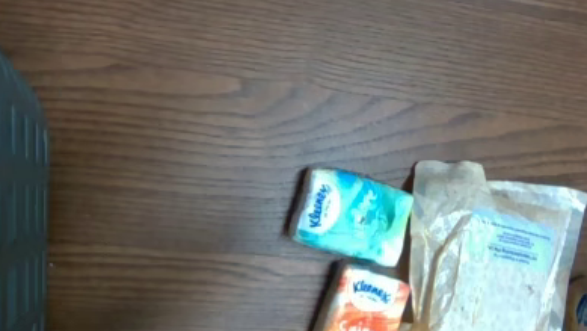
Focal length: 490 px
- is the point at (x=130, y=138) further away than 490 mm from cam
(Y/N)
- N
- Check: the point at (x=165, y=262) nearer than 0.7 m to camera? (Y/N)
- Y
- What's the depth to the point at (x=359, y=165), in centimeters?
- 36.0 cm
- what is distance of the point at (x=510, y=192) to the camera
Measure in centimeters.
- 36.5 cm
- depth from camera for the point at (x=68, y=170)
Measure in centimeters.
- 32.5 cm
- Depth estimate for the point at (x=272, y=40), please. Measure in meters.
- 0.355 m
